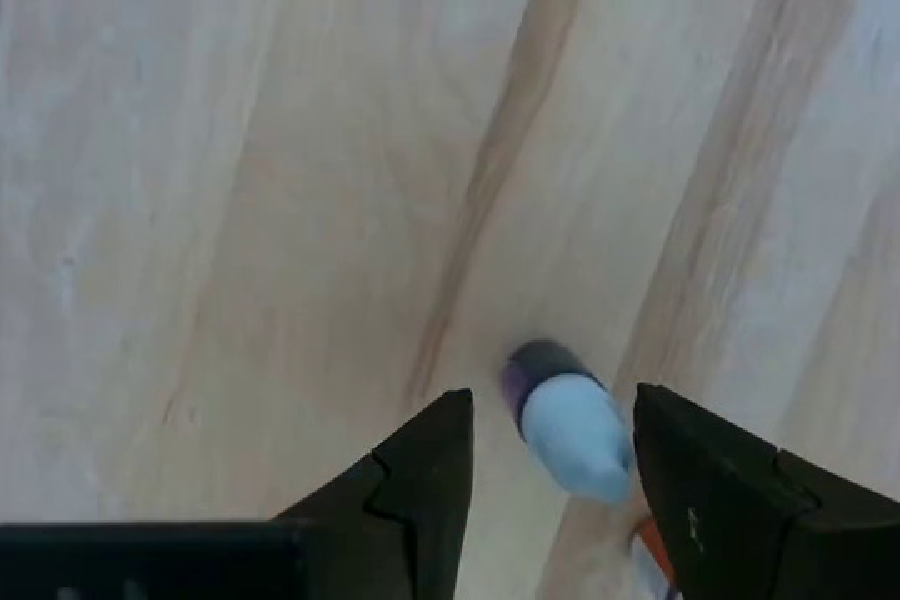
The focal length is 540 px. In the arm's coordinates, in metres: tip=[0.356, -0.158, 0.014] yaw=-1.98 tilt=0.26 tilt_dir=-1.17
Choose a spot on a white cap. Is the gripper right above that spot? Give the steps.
White cap: pixel (574, 437)
Going straight down, the gripper lands at: (549, 399)
Offset right in the image ≈ -0.001 m
Offset up in the image ≈ -0.001 m
Image right, in the arm's axes = (cos(yaw), sin(yaw)) = (cos(-1.98), sin(-1.98)) = (-0.398, -0.917)
Image up, in the arm's axes = (-sin(yaw), cos(yaw)) = (0.917, -0.398)
Move = offset right × image right + offset up × image up = -0.001 × (-0.398, -0.917) + (-0.001) × (0.917, -0.398) = (-0.001, 0.001) m
New position = tip + move = (0.356, -0.158) + (-0.001, 0.001) = (0.355, -0.157) m
Distance to move = √((-0.001)² + 0.001²) = 0.001 m
Lined up (within 0.02 m)? 0.001 < 0.02, so yes
